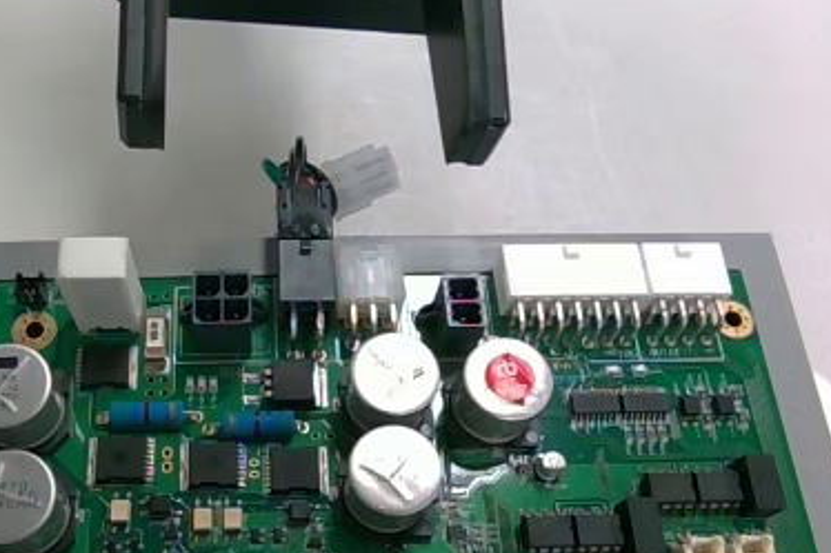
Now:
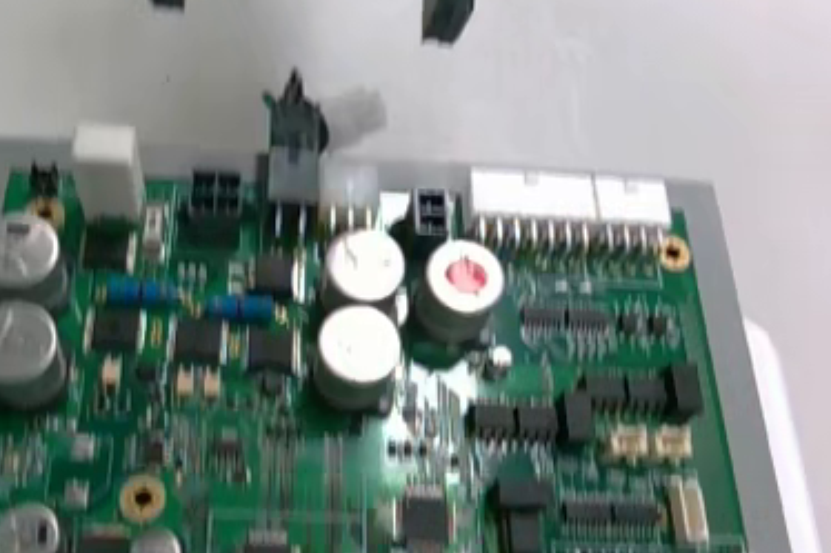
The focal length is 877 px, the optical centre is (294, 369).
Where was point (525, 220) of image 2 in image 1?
[568, 301]
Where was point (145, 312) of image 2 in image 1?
[153, 437]
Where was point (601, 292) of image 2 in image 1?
[657, 372]
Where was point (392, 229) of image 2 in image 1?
[419, 318]
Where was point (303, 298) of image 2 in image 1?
[327, 406]
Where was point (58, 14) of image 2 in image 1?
[44, 63]
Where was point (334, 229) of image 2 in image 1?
[356, 326]
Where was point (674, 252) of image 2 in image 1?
[734, 318]
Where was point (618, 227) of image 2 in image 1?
[672, 300]
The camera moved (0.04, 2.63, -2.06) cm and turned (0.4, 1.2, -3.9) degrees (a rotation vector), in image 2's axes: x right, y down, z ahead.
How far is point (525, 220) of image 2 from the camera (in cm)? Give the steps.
Same point in image 1: (568, 301)
Lens distortion: small
With the camera's turn undone = (568, 301) rotated by (-0.4, -1.2, 3.9) degrees = (552, 326)
Disparity in y = 326 - 220 = 106 px
Pixels from centre = 326 - 369 = -43 px
Depth = (focal length × move down - pixels from centre × move ahead) / disparity = (877 × 2.63 - (-43) × (-2.06)) / 106 = (2306.51 - 88.58) / 106 = 2217.93 / 106 = 20.9 cm
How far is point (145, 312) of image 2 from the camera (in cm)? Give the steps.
Same point in image 1: (153, 437)
Lens distortion: small
With the camera's turn undone = (153, 437) rotated by (-0.4, -1.2, 3.9) degrees = (129, 433)
Disparity in y = 433 - 312 = 121 px
Pixels from centre = 433 - 369 = 64 px
Depth = (focal length × move down - pixels from centre × move ahead) / disparity = (877 × 2.63 - 64 × (-2.06)) / 121 = (2306.51 - (-131.84)) / 121 = 2438.35 / 121 = 20.2 cm
